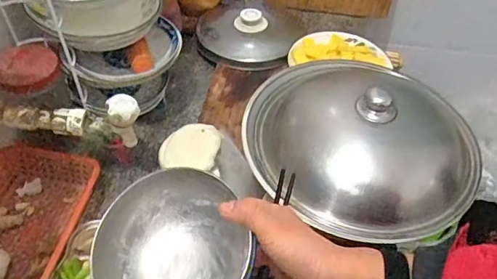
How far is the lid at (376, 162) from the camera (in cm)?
68.7
